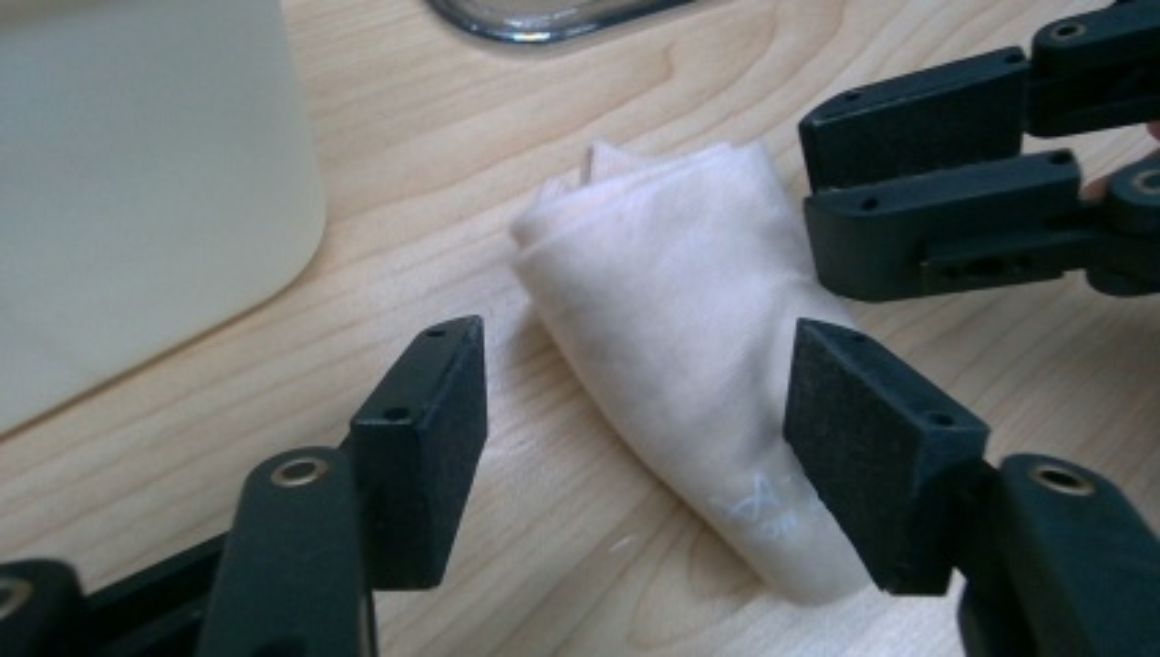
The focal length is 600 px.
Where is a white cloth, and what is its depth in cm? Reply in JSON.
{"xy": [666, 264], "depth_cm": 10.1}
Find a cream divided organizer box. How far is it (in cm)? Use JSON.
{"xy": [162, 206], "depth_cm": 9.2}
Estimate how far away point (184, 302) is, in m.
0.110
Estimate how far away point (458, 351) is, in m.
0.087
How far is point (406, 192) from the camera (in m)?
0.151
